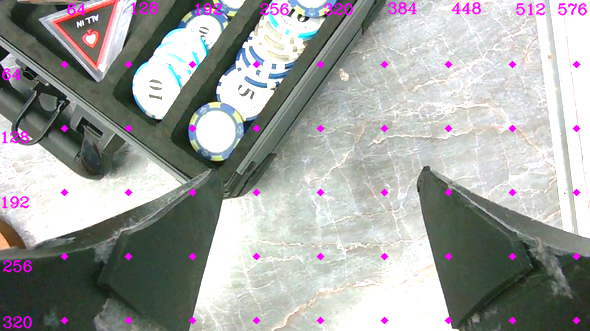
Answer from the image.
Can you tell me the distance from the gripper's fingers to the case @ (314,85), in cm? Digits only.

10.5

